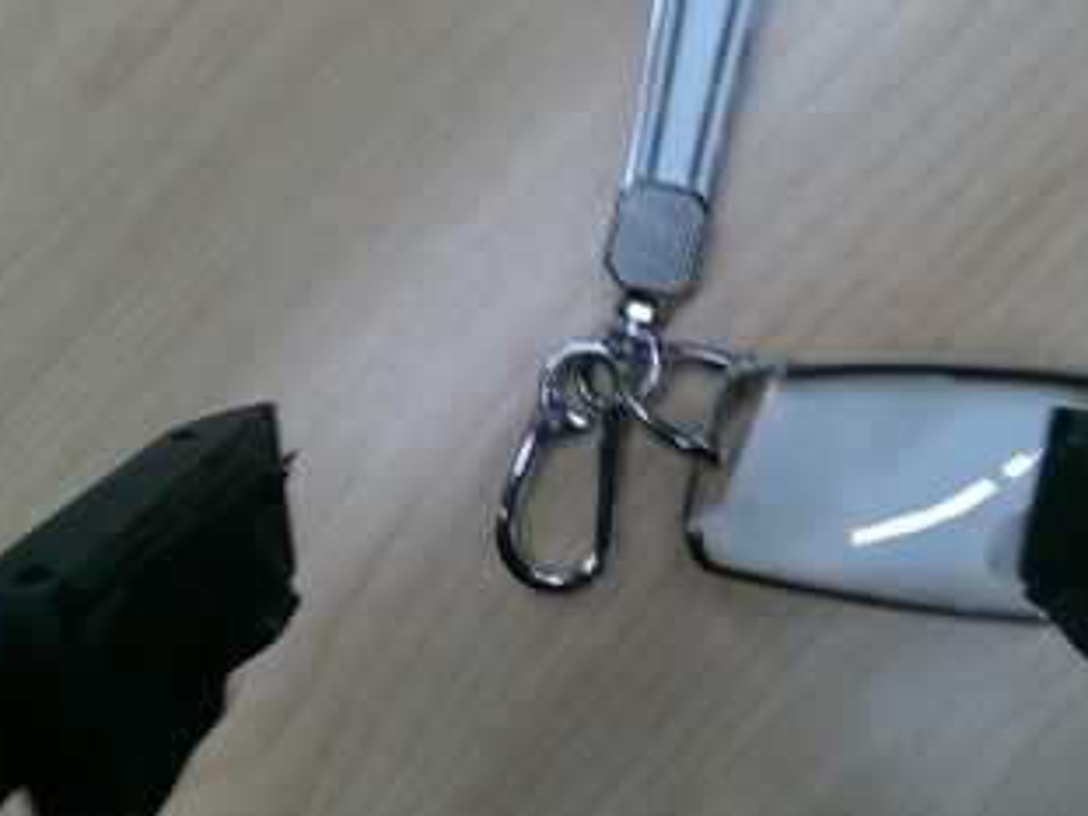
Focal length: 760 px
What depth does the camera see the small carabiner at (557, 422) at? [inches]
5.3 in.
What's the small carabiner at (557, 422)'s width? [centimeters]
1.9 cm.
